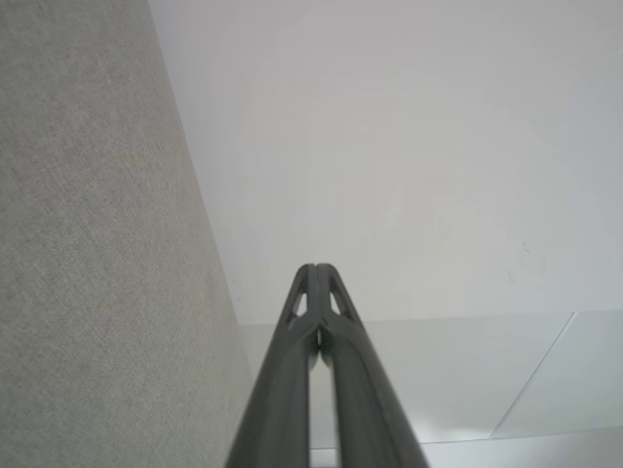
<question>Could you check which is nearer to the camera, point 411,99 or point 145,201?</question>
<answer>point 145,201</answer>
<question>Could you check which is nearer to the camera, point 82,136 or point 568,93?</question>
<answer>point 82,136</answer>
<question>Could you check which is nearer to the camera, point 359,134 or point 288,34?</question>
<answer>point 288,34</answer>
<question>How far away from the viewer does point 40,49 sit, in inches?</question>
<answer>6.5</answer>
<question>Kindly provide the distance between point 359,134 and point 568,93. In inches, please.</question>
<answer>11.7</answer>
